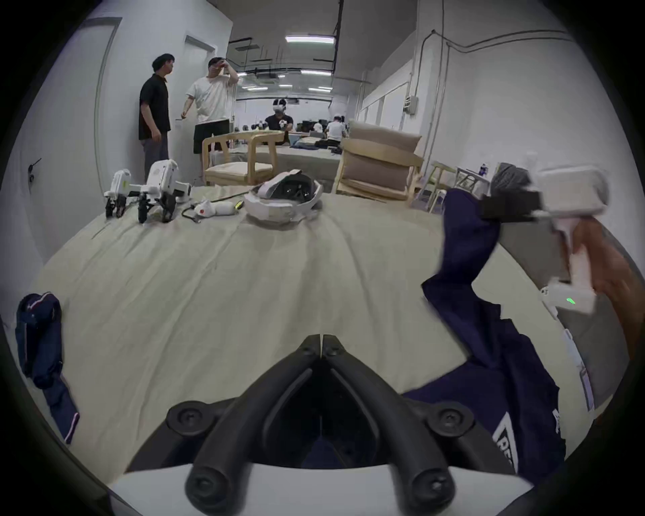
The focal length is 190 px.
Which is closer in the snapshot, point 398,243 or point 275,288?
point 275,288

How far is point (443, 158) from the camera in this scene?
8.931 ft

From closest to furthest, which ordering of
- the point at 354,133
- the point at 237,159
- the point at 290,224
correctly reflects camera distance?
the point at 290,224, the point at 354,133, the point at 237,159

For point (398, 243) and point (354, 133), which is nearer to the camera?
point (398, 243)

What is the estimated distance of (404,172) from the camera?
1021 millimetres

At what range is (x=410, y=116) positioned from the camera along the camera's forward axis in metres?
2.84

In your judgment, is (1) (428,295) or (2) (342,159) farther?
(2) (342,159)

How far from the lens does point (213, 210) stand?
49.3 centimetres

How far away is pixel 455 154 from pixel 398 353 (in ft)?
12.19

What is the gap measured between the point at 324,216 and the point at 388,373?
457 millimetres

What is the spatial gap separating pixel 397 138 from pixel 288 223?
83.2 cm

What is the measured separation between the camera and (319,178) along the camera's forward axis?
170.9cm

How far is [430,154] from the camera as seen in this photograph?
2.78m

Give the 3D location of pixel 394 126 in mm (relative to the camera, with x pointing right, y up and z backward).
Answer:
(1717, 3143, -3633)

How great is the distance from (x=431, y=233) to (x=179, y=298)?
71.6 cm

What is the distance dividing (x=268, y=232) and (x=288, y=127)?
9.295 feet

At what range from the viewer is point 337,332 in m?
0.25

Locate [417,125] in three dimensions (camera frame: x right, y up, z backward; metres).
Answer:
(1.720, 2.428, -2.656)

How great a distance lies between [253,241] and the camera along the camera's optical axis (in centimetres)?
41.1

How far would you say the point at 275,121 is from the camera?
2.38 metres

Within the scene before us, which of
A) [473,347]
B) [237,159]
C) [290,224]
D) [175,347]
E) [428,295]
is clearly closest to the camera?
[175,347]

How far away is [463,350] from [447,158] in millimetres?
3750

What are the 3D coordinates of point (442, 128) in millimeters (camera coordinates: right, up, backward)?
(2120, 2315, -2430)
